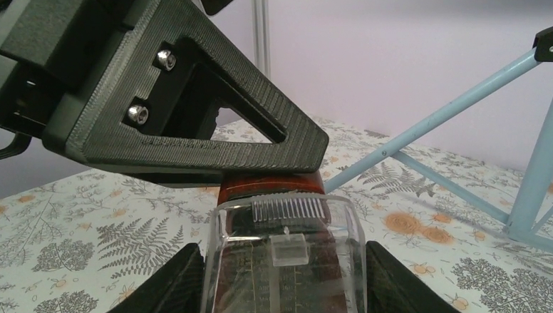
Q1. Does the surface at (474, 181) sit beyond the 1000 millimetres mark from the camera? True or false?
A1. False.

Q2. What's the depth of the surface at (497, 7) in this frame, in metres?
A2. 0.454 metres or so.

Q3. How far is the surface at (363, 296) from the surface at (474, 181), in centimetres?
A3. My estimate is 49.8 centimetres.

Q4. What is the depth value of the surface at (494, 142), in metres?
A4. Approximately 0.516 metres.

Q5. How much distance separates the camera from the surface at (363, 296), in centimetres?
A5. It's roughly 7.6 centimetres from the lens.

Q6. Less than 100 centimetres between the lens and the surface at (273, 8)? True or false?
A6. True.

